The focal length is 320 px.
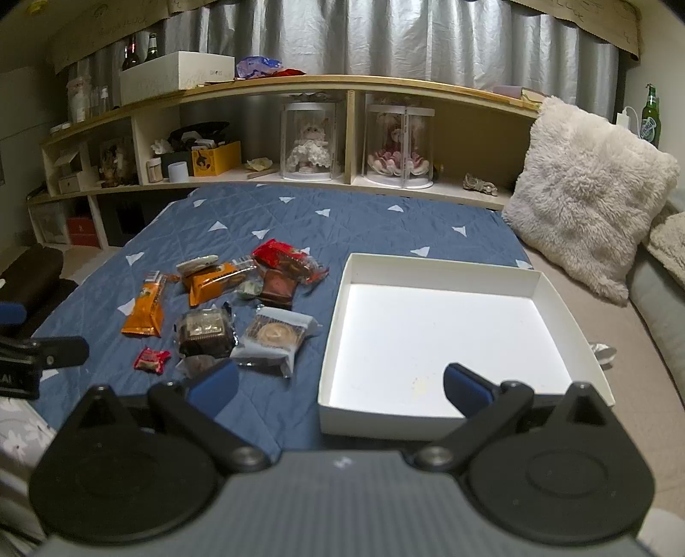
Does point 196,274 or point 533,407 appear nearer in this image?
point 533,407

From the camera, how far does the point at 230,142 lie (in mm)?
937

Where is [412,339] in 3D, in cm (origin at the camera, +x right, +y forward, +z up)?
(8.8, 38.9, -6.0)

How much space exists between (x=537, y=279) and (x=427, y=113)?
503 millimetres

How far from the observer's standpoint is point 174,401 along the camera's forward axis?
0.243 ft

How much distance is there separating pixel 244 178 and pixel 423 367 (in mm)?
739

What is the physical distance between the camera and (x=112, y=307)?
1.283ft

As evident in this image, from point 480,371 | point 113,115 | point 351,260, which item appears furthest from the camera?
point 113,115

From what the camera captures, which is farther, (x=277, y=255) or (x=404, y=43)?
(x=404, y=43)

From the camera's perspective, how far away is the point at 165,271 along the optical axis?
47.3 cm

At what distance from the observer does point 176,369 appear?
327 millimetres

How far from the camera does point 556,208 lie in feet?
1.716

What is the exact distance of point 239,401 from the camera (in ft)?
1.001

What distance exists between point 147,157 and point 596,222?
4.080 ft

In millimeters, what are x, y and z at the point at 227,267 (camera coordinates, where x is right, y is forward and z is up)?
(-173, 460, 38)

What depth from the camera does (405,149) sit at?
2.379 ft

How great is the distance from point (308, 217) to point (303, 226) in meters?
0.039

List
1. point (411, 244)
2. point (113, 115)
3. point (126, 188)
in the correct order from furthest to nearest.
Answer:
point (126, 188) → point (113, 115) → point (411, 244)

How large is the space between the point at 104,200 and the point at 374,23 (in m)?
1.170

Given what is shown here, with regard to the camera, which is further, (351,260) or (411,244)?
(411,244)

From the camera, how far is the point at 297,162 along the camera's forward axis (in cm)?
79.8

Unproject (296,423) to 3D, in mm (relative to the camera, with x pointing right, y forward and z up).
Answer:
(-44, 290, -127)

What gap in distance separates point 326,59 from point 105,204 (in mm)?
986
